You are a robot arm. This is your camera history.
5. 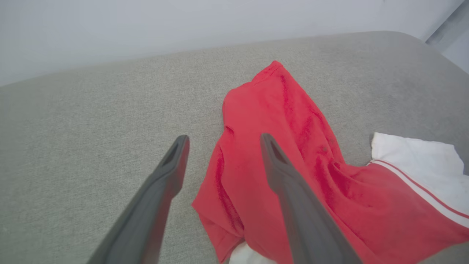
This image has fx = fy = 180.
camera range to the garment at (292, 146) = 207 mm
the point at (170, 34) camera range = 476 mm
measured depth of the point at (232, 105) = 244 mm
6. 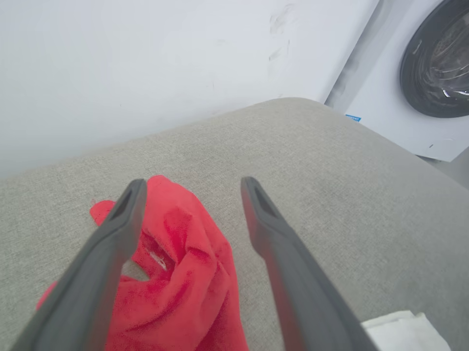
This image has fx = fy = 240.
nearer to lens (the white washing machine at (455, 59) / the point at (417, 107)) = The white washing machine at (455, 59)
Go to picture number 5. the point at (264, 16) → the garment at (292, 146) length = 462 mm
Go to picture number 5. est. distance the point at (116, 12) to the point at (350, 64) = 526 mm
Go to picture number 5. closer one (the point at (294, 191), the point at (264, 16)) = The point at (294, 191)
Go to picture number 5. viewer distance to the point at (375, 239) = 151 mm
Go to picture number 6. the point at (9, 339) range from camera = 132 mm
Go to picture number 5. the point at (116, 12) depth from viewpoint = 398 mm
